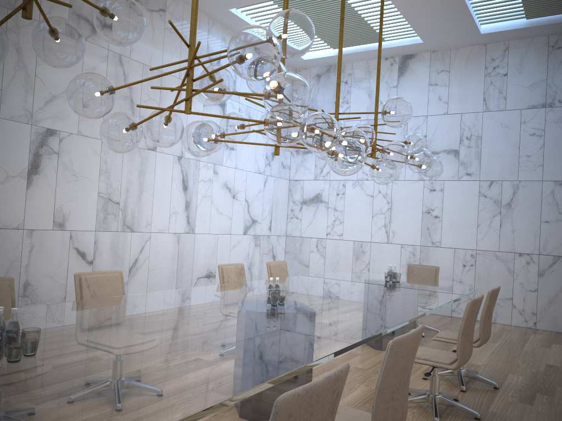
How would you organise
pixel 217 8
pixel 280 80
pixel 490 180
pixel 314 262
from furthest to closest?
1. pixel 314 262
2. pixel 490 180
3. pixel 217 8
4. pixel 280 80

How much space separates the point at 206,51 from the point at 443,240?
5.47 metres

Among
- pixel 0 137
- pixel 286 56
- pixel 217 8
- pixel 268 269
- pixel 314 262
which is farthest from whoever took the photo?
pixel 314 262

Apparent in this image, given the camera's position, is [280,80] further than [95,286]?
No

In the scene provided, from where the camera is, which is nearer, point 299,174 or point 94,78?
point 94,78

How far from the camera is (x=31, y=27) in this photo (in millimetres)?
5759

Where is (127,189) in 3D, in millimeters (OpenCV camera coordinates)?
(-2222, -306, 7050)

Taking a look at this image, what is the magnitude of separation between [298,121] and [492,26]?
6.79 meters

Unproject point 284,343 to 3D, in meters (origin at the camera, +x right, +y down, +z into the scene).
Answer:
(0.02, 0.73, 2.69)

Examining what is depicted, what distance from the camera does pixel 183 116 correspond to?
7.96 metres

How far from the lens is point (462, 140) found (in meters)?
8.96

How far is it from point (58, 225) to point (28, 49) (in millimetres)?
2141

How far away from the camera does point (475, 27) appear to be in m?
8.18

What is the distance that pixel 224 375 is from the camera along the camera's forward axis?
6.76 feet

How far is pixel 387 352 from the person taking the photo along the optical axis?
2302 millimetres

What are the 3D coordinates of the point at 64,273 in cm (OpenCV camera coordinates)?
(-277, 81, 624)

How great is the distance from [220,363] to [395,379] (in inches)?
33.7

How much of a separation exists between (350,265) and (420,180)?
2.21m

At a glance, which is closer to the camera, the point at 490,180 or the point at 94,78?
the point at 94,78

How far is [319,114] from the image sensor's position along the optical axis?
10.9 feet

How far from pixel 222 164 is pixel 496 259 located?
5.16 metres

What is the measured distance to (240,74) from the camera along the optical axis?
100.0 inches

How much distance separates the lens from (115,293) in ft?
13.9
